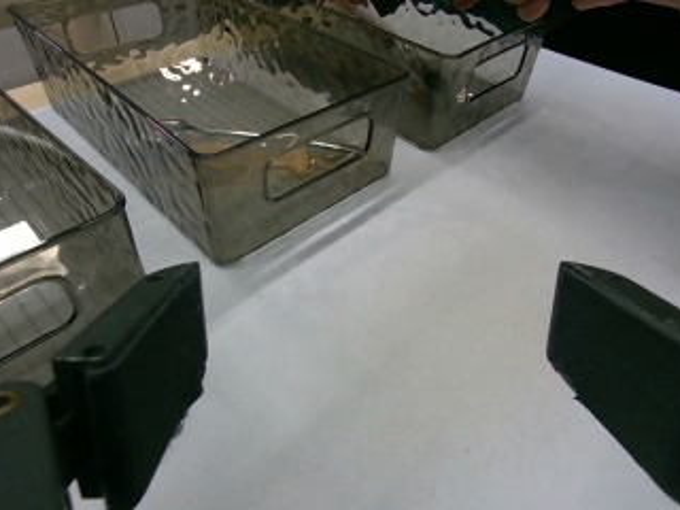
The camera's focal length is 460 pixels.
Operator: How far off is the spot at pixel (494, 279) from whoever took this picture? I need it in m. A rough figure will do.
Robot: About 0.27 meters.
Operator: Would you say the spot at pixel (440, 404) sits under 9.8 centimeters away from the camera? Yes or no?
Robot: No.
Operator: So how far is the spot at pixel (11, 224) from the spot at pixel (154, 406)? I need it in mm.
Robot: About 273 millimeters.
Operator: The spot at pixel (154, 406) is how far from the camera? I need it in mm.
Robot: About 73 millimeters.
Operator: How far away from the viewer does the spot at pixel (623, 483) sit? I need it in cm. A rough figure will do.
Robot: About 19 centimeters.
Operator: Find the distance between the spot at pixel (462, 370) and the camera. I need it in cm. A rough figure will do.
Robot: About 23 centimeters.
